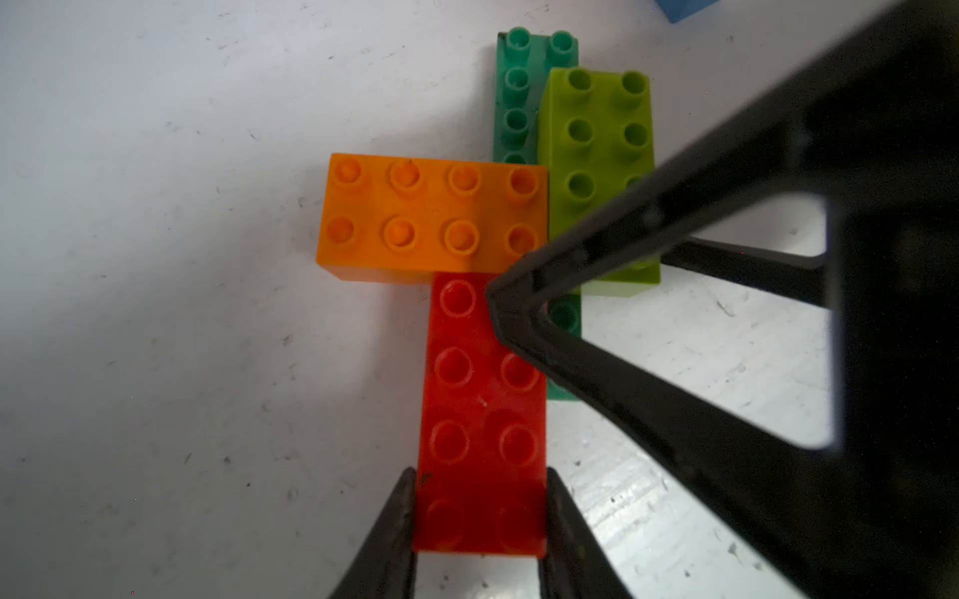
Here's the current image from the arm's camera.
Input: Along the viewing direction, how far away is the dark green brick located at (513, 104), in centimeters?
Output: approx. 12.3 centimeters
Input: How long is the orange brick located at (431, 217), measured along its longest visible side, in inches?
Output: approx. 2.5 inches
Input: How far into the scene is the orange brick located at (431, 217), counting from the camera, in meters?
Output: approx. 0.096 meters
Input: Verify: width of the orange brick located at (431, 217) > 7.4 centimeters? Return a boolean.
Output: false
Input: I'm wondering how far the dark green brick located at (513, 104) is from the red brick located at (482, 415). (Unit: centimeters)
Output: approx. 10.2 centimeters
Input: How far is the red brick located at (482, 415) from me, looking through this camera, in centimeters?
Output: approx. 8.5 centimeters
